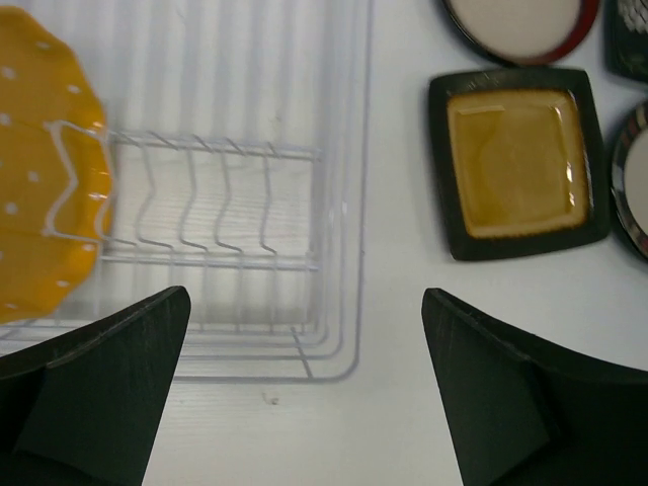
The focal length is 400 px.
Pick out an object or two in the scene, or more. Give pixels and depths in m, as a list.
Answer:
- yellow dotted plate (41,167): 0.284 m

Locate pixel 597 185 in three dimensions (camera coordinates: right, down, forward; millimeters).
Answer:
(302, -69, 425)

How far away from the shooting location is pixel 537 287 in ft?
1.415

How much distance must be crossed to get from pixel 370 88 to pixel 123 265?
0.298 m

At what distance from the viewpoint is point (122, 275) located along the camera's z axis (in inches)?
14.13

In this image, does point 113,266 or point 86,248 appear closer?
point 86,248

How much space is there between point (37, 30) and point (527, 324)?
50.1cm

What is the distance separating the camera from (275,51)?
392 mm

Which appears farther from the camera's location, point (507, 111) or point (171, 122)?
point (507, 111)

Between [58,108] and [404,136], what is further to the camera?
[404,136]

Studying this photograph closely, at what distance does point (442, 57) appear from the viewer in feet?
1.389

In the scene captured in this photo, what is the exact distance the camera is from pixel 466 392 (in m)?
0.106

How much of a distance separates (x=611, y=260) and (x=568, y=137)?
0.150 m

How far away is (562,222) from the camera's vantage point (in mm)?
426

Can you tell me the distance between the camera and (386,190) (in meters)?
0.406

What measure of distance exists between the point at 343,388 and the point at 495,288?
0.193 m

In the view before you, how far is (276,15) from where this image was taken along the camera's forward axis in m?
0.394

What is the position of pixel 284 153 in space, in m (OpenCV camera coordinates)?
(-0.035, -0.094, 0.389)
